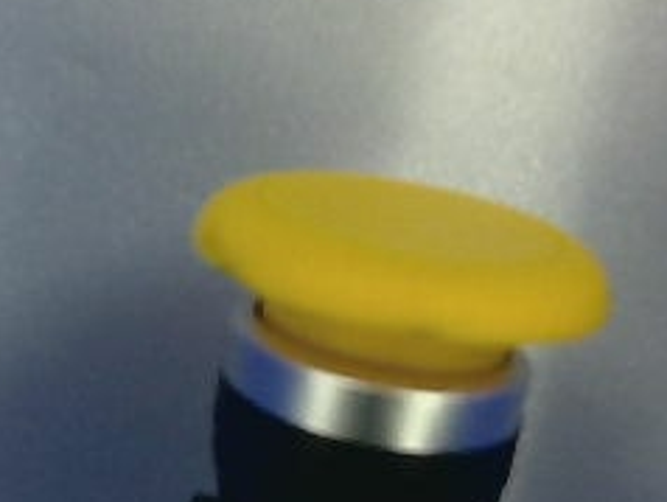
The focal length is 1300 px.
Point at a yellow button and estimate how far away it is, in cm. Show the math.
Position in the image: (376, 273)
Edge pixels: (200, 251), (605, 309)
Size in pixels = √((605 - 200)² + (309 - 251)²) = 409 px
Actual size ≈ 4.5 cm
Distance from the camera = focal length · actual size / size in pixels = 1300 · 4.5 / 409 = 14.3 cm
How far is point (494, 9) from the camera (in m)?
0.172
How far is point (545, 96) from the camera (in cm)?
17.4
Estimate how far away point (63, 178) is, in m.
0.184
